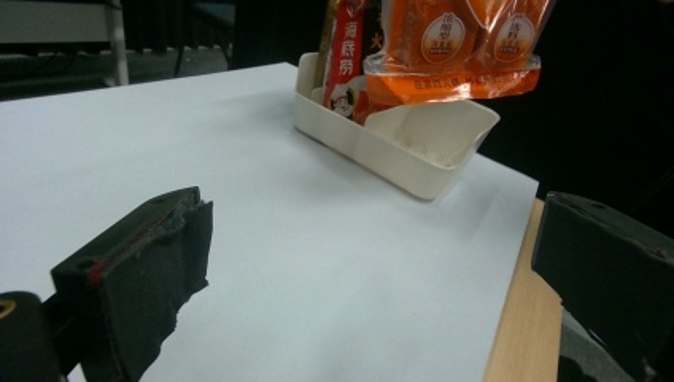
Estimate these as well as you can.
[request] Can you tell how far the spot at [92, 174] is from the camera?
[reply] Approximately 29.8 centimetres
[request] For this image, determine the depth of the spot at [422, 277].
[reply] Approximately 29.9 centimetres
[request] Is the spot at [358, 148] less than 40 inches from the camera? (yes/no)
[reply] Yes
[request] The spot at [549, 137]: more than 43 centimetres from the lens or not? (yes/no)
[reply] Yes
